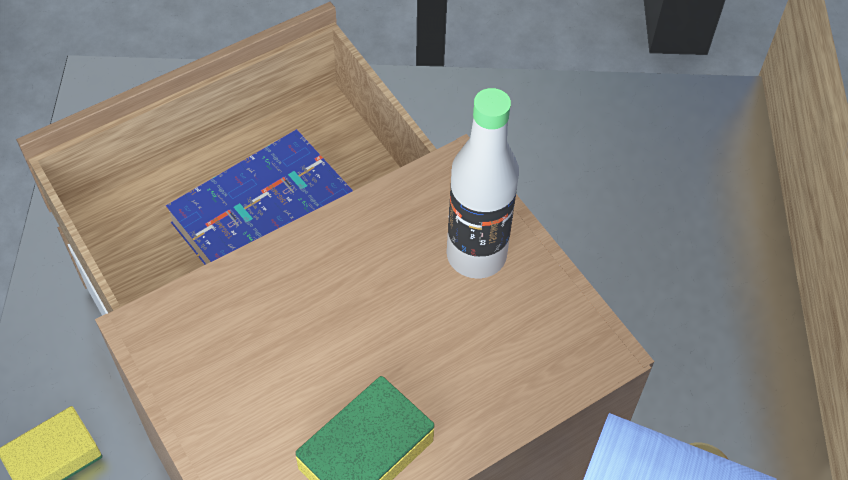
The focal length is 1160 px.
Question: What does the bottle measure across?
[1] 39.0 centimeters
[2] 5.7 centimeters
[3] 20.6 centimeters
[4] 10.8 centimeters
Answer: [2] 5.7 centimeters

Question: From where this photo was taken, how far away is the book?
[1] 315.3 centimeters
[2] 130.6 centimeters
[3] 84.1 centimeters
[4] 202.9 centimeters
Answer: [2] 130.6 centimeters

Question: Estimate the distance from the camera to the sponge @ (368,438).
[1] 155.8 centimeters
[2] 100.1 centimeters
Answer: [2] 100.1 centimeters

